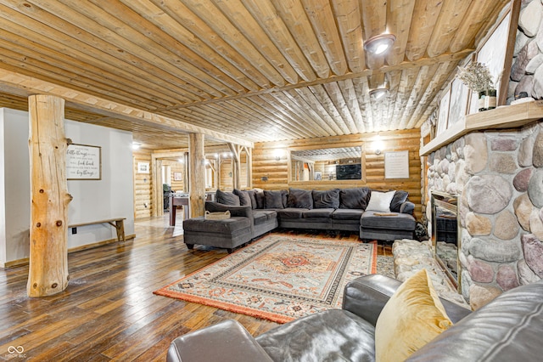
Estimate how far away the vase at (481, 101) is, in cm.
181.9
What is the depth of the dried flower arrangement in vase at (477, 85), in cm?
182.7
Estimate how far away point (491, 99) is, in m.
1.764
